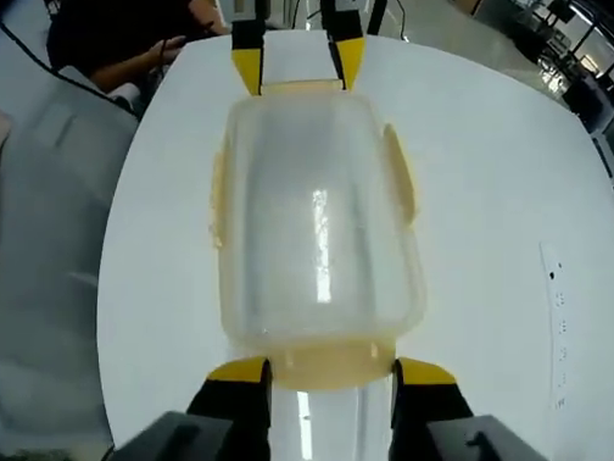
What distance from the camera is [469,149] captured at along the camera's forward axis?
0.298 meters

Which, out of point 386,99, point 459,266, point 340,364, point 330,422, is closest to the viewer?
point 340,364

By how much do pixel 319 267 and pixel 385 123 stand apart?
224 millimetres

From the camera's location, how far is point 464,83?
363mm

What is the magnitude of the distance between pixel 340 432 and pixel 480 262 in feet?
0.768

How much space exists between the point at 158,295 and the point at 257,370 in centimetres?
18.1

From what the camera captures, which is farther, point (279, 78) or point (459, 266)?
point (279, 78)

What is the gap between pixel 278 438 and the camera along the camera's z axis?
0.178 meters

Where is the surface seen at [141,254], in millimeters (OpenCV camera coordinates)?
(-177, 24, 232)

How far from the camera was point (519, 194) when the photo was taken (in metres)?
0.279

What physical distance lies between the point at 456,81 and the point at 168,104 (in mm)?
495

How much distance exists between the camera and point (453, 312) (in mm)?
222

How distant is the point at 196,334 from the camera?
20.9 cm

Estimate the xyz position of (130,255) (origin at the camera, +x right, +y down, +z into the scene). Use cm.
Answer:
(-19.3, 2.6, 23.1)

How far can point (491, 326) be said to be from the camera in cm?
21.6

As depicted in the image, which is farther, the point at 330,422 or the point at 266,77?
the point at 266,77

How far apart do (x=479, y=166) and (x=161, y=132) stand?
437mm

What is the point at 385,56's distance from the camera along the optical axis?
366 millimetres

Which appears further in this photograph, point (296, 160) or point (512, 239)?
point (512, 239)

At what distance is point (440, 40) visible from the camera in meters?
1.641

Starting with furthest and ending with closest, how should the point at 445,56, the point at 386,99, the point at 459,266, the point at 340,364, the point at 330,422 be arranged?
the point at 445,56, the point at 386,99, the point at 459,266, the point at 330,422, the point at 340,364

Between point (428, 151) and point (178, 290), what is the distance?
1.075ft

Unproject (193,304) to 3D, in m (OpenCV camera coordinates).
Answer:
(-0.109, 0.069, 0.219)
